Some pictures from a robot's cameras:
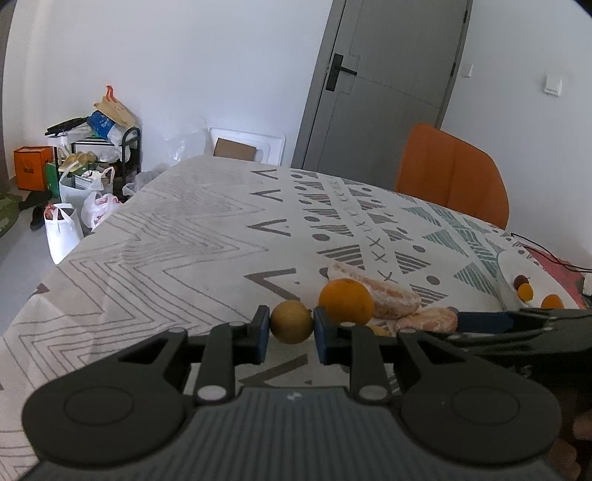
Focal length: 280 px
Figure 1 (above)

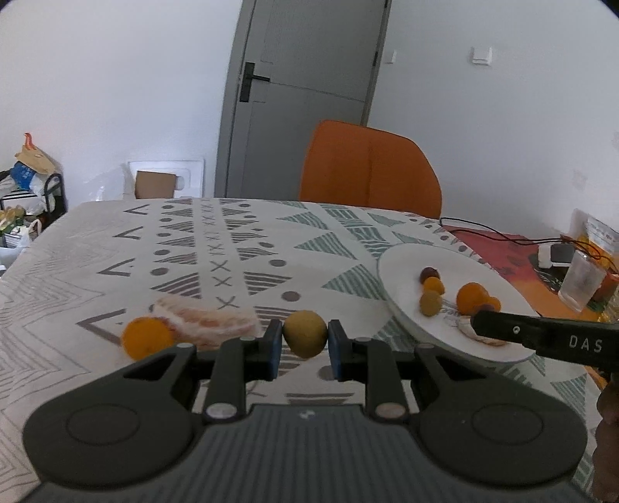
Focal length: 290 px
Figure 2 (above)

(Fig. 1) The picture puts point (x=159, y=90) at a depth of 131 centimetres.
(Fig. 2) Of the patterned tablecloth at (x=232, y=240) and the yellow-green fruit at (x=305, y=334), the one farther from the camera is the patterned tablecloth.
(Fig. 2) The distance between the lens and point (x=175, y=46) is 109 centimetres.
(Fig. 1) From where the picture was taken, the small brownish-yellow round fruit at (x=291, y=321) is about 13 centimetres away.
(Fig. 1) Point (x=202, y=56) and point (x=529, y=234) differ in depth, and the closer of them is point (x=529, y=234).
